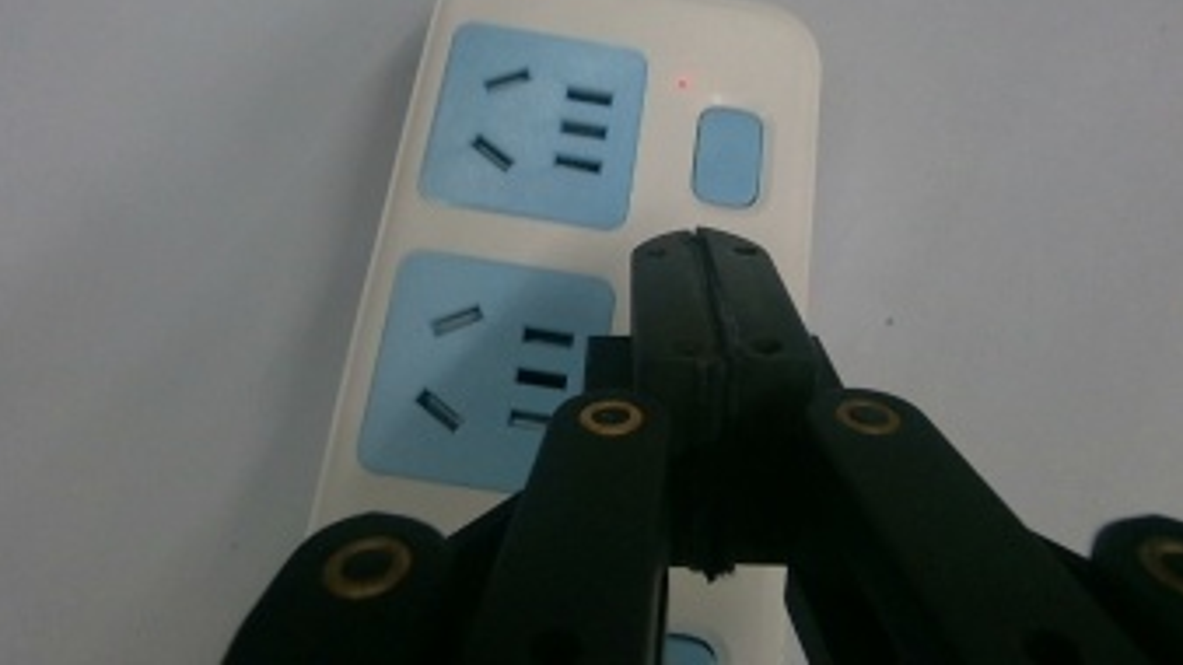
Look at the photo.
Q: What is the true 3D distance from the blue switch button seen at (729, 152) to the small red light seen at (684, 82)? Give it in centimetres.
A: About 1.5 centimetres, straight-line.
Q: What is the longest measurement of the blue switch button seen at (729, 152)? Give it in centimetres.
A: Roughly 1.8 centimetres.
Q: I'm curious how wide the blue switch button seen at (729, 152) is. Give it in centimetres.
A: Probably around 1.2 centimetres.
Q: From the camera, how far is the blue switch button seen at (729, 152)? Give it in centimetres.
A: Depth: 13.0 centimetres.
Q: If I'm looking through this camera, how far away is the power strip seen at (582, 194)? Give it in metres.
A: 0.125 metres, roughly.
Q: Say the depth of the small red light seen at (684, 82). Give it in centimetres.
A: About 13.3 centimetres.
